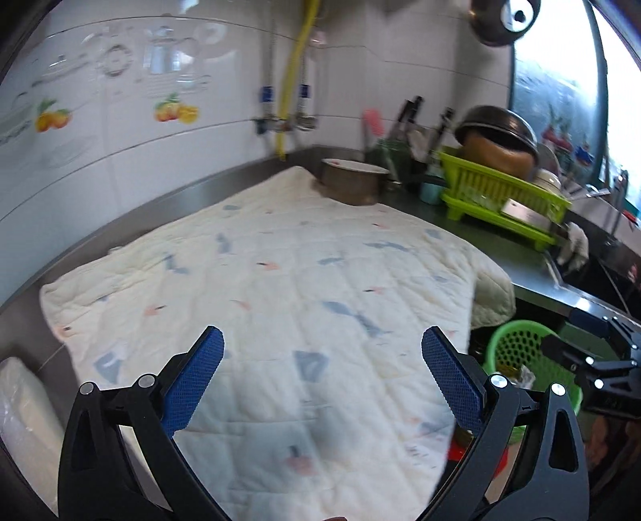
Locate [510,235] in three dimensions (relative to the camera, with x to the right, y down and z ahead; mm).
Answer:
(552, -69, 571)

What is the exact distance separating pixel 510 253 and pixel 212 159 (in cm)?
73.3

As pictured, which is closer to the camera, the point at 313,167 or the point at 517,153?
the point at 517,153

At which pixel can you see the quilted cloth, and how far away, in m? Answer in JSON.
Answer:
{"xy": [281, 289], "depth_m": 0.357}

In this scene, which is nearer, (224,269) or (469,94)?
(224,269)

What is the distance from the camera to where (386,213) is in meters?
0.593

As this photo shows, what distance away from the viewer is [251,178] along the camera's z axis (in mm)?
550

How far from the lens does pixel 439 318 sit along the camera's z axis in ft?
1.036

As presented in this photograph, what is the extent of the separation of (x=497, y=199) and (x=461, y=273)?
11.87 inches

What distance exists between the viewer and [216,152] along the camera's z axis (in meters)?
0.458

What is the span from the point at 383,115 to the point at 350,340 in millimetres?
859

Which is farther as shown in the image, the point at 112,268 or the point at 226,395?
the point at 112,268

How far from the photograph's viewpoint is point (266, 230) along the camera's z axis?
0.497m

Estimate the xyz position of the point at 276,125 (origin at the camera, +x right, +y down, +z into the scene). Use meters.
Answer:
(-0.109, -0.314, 0.513)

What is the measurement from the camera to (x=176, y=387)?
65 millimetres

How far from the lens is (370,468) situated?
0.158 m

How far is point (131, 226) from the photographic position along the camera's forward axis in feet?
1.043

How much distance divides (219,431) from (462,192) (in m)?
0.703
